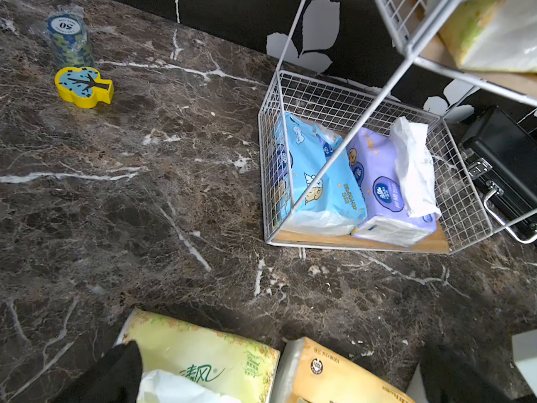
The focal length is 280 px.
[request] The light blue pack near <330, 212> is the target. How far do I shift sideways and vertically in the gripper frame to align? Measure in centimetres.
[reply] The gripper should go 4.8 cm to the right and 6.0 cm down.
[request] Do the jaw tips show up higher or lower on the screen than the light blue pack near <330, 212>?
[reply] In the photo, the jaw tips appear lower than the light blue pack near <330, 212>.
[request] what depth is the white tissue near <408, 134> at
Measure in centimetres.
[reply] Roughly 35.7 cm from the viewpoint.
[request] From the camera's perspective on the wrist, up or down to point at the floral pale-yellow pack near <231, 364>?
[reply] Down, in the image.
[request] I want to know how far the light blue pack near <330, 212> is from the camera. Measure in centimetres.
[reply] Roughly 30.1 cm from the viewpoint.
